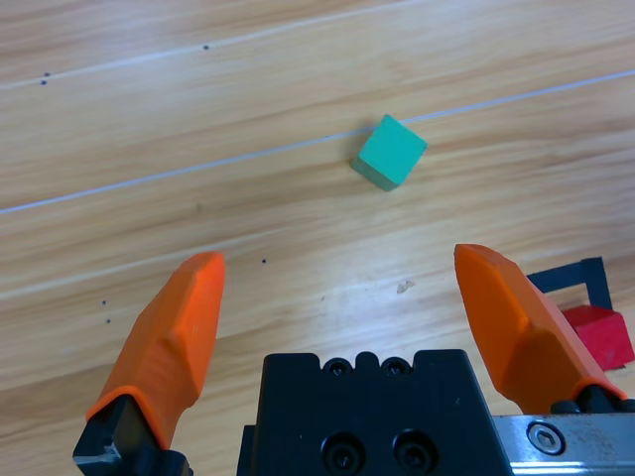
Question: How far off is pixel <309, 417> from whoever took this picture? Roughly is fine. Tell me briefly.
Answer: Pixel <309, 417> has a depth from the camera of 67 millimetres.

Question: So how far away from us is pixel <48, 63> in this picture? Roughly is fine. Tell me briefly.
Answer: Seen from the camera, pixel <48, 63> lies at a depth of 321 millimetres.

Question: Pick the nearer of pixel <551, 117> and pixel <300, 376>. Tell me briefly.
Answer: Between pixel <551, 117> and pixel <300, 376>, the one closer to the camera is pixel <300, 376>.

Question: how far apart pixel <48, 63> and pixel <551, 117>
Roughly is fine. Tell me briefly.
Answer: The distance from pixel <48, 63> to pixel <551, 117> is 433 millimetres.

Question: Estimate how far from the lens pixel <233, 188> is. Roughly is fine. Tell me briefly.
Answer: Along the camera's viewing axis, pixel <233, 188> is 328 millimetres out.

